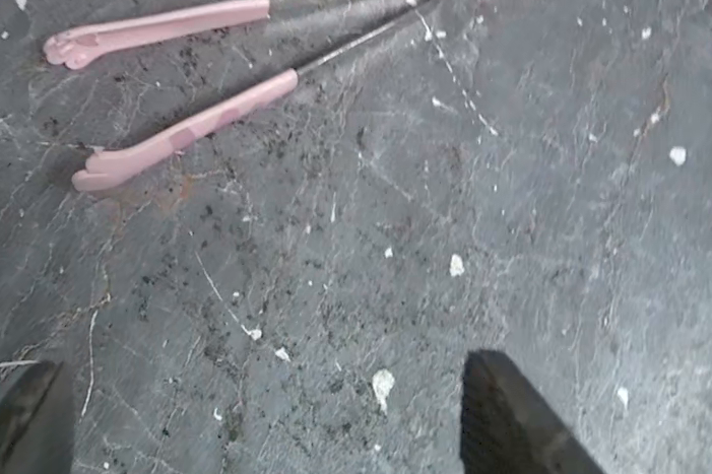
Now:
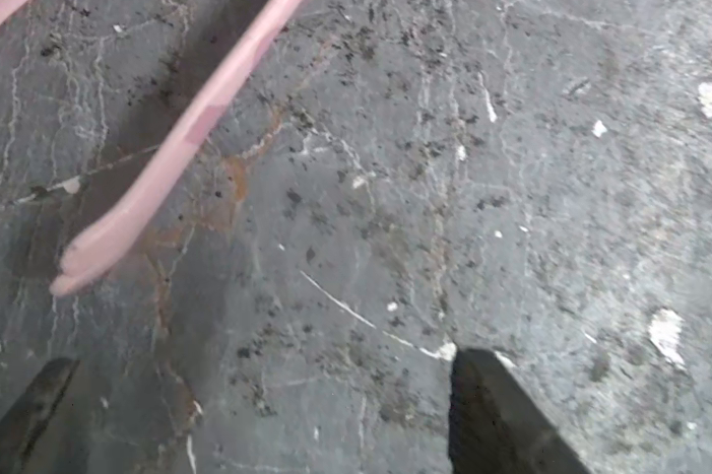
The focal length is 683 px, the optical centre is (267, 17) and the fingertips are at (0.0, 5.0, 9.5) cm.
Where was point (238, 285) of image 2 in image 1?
[159, 242]
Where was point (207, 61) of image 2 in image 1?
[195, 111]
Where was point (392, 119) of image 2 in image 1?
[278, 194]
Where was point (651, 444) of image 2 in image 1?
[349, 446]
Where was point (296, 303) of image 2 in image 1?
[185, 267]
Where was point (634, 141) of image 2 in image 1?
[405, 269]
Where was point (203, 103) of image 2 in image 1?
[184, 125]
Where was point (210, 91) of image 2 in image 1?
[190, 122]
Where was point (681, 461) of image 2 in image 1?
[362, 465]
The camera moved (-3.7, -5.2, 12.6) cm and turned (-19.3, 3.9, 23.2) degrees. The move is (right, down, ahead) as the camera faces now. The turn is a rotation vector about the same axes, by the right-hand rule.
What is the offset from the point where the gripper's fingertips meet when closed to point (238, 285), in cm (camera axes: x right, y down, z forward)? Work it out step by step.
In image 1: (159, 242)
Lens distortion: small
Without the rotation = (159, 242) rotated by (19.3, -3.9, -23.2) degrees = (168, 43)
Disparity in y = 43 - 285 = -242 px
Pixels from centre = 43 - 17 = 26 px
Depth = (focal length · move down - pixels from centre · move ahead) / disparity = (683 · (-5.2) - 26 · 12.6) / (-242) = (-3551.6 - 327.6) / (-242) = -3879.2 / (-242) = 16.0 cm
Right of the camera ≈ -0.7 cm
Down from the camera ≈ 5.9 cm
Offset = (right, down, depth) - fingertips = (-0.7, 5.9, 16.0) - (0.0, 5.0, 9.5) = (-0.7, 0.9, 6.5) cm
Is that point where the fingertips would close? no
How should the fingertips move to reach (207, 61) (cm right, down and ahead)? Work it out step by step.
In image 1: (195, 111)
Lens distortion: small
Without the rotation = (195, 111) rotated by (19.3, -3.9, -23.2) degrees = (145, -84)
Disparity in y = -84 - 61 = -145 px
Pixels from centre = -84 - 17 = -101 px
Depth = (focal length · move down - pixels from centre · move ahead) / disparity = (683 · (-5.2) - (-101) · 12.6) / (-145) = (-3551.6 - (-1272.6)) / (-145) = -2279 / (-145) = 15.7 cm
Right of the camera = (x - centre x) · depth / focal length = (207 - 267) · 15.7 / 683 = -1.4 cm
Down from the camera = (y - centre y) · depth / focal length = (61 - 17) · 15.7 / 683 = 1.0 cm
Offset = (right, down, depth) - fingertips = (-1.4, 1.0, 15.7) - (0.0, 5.0, 9.5) = (-1.4, -4.0, 6.2) cm
Is that point where the fingertips would close? no
